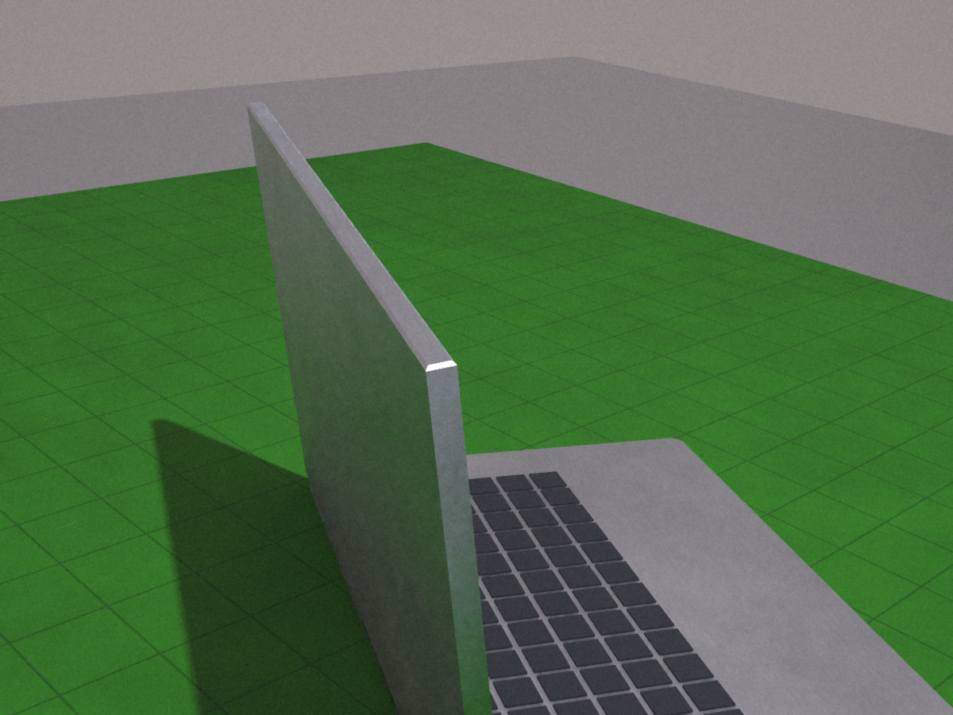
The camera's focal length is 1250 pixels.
* **camera proximity the laptop located at column 556, row 529 vs point column 566, row 656:** point column 566, row 656
* **depth order point column 654, row 700 vs point column 609, row 152 - farther:** point column 609, row 152
* **greater camera distance (point column 47, row 367, point column 606, row 331):** point column 606, row 331
